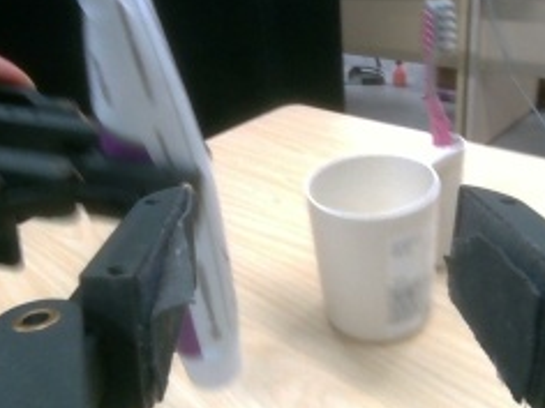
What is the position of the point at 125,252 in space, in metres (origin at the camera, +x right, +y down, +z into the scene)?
(-0.022, 0.007, 0.075)

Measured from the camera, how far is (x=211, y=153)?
1.927 feet

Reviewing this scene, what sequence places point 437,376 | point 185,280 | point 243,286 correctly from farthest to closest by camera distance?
point 243,286
point 437,376
point 185,280

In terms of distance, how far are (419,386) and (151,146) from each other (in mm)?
203

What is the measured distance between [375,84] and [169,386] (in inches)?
96.03

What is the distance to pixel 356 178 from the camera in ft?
1.056

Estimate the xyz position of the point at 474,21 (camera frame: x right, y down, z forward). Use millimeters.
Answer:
(636, -574, 1549)

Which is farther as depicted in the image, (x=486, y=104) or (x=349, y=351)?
(x=486, y=104)

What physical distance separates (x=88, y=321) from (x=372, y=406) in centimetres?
23.7

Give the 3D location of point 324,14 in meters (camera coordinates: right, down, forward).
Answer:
(0.137, -0.497, 1.300)

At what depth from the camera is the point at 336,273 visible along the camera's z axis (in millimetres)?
293

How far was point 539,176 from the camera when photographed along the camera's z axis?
450 millimetres

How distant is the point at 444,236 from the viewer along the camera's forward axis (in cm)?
34.4

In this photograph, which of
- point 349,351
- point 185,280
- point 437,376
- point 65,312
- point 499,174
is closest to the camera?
point 65,312

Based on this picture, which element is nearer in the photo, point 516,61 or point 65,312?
point 65,312

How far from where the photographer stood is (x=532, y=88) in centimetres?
196.8

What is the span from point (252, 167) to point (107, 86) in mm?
377

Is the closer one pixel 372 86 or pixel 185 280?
pixel 185 280

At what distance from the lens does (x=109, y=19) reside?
15.6 centimetres

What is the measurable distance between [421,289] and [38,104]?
8.72 inches

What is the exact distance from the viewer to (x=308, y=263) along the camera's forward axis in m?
0.387

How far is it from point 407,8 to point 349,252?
1.638 metres

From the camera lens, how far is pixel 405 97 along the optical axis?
2342 millimetres
